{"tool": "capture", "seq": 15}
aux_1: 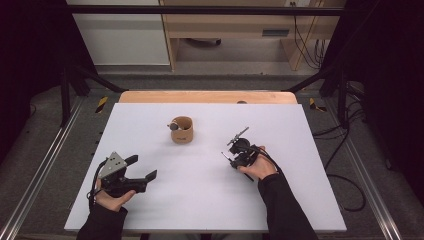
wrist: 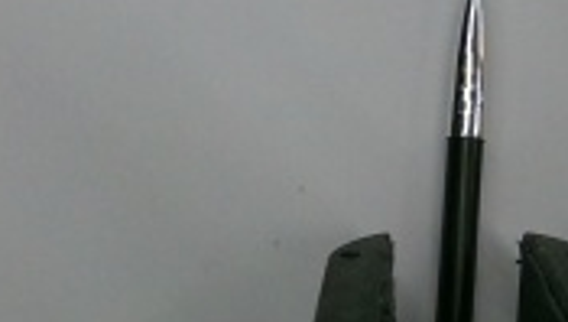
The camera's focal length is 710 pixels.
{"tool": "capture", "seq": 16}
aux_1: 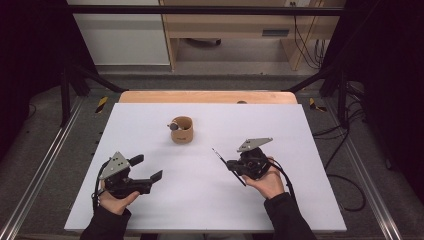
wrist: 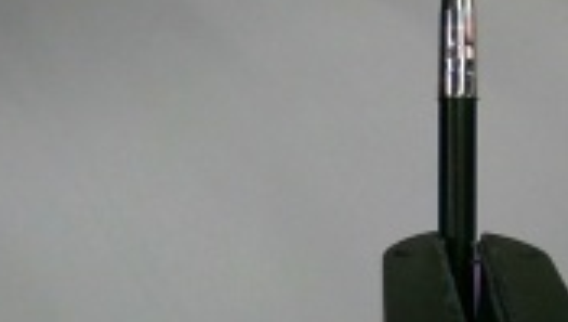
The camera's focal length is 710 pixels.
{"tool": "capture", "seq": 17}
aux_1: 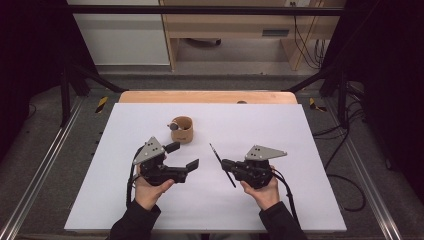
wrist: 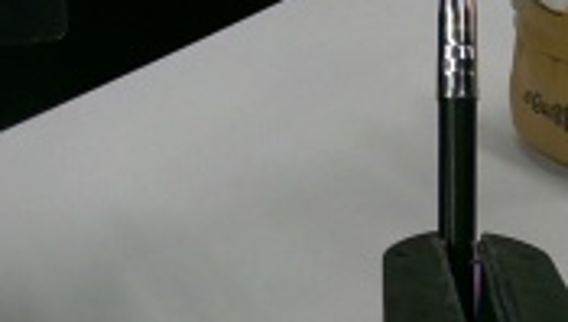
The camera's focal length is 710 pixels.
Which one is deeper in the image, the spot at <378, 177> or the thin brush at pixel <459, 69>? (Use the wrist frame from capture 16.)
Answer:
Of the thin brush at pixel <459, 69> and the spot at <378, 177>, the more remote from the camera is the spot at <378, 177>.
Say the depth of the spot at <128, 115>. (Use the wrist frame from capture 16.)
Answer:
The spot at <128, 115> is at a depth of 271 millimetres.
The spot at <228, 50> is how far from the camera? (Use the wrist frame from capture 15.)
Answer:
The camera depth at the spot at <228, 50> is 126 millimetres.
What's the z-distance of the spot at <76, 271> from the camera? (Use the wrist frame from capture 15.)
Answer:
The depth of the spot at <76, 271> is 121 millimetres.
